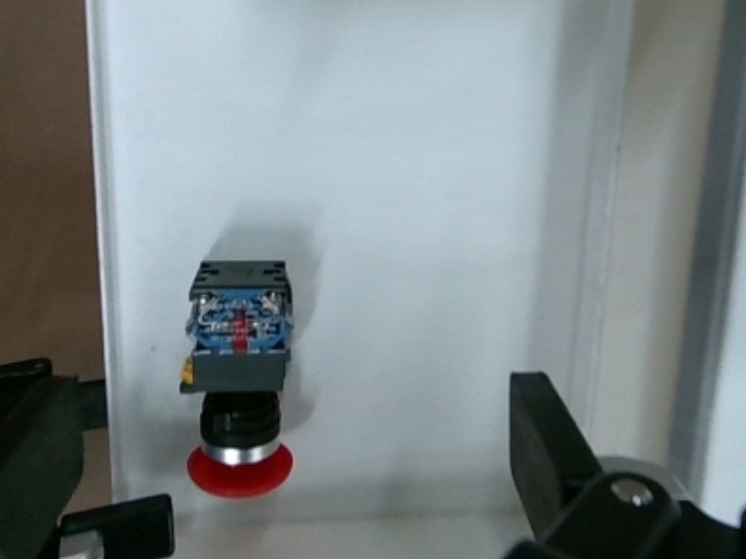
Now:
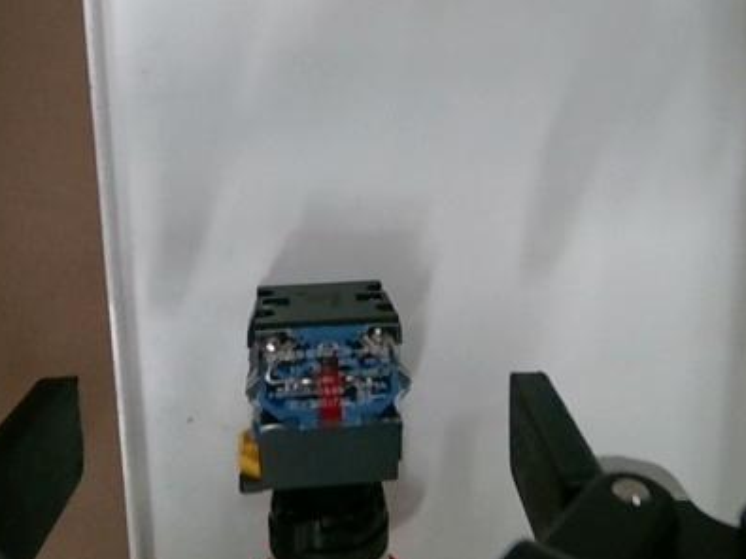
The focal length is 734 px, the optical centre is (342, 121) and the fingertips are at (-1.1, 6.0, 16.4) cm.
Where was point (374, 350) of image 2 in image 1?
[270, 306]
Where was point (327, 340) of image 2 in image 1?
[239, 298]
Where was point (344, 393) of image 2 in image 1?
[249, 332]
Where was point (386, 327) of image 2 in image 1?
[279, 291]
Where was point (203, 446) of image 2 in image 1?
[160, 366]
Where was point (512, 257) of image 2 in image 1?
[379, 247]
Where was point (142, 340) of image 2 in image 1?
[122, 294]
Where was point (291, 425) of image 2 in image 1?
[214, 351]
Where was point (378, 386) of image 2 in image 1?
[271, 329]
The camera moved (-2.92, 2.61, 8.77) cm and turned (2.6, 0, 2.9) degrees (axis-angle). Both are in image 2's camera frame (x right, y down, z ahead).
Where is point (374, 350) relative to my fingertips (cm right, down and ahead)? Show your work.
Same point in image 1: (270, 306)
Lens distortion: small
With the camera's turn undone = (270, 306) rotated by (-2.6, 0, -2.9) degrees = (280, 345)
Disparity in x = 280 − 374 = -94 px
Pixels from centre = 280 − 342 = -62 px
Depth = (focal length × move right − pixels from centre × move ahead) / disparity = (734 × (-2.92) − (-62) × 8.77) / (-94) = (-2143.28 − (-543.74)) / (-94) = -1599.54 / (-94) = 17.0 cm
Right of the camera = (x − centre x) × depth / focal length = (374 − 342) × 17.0 / 734 = 0.7 cm
Down from the camera = (y − centre y) × depth / focal length = (350 − 121) × 17.0 / 734 = 5.3 cm
Offset = (right, down, depth) − fingertips = (0.7, 5.3, 17.0) − (-1.1, 6.0, 16.4) = (1.8, -0.7, 0.6) cm
Would the fingertips close on that exact spot? maybe
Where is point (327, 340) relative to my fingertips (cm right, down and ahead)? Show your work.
Same point in image 1: (239, 298)
Lens distortion: small
With the camera's turn undone = (239, 298) rotated by (-2.6, 0, -2.9) degrees = (248, 339)
Disparity in x = 248 − 327 = -79 px
Pixels from centre = 248 − 342 = -94 px
Depth = (focal length × move right − pixels from centre × move ahead) / disparity = (734 × (-2.92) − (-94) × 8.77) / (-79) = (-2143.28 − (-824.38)) / (-79) = -1318.9 / (-79) = 16.7 cm
Right of the camera = (x − centre x) × depth / focal length = (327 − 342) × 16.7 / 734 = -0.3 cm
Down from the camera = (y − centre y) × depth / focal length = (340 − 121) × 16.7 / 734 = 5.0 cm
Offset = (right, down, depth) − fingertips = (-0.3, 5.0, 16.7) − (-1.1, 6.0, 16.4) = (0.8, -1.0, 0.3) cm
Would the fingertips close on that exact spot? yes
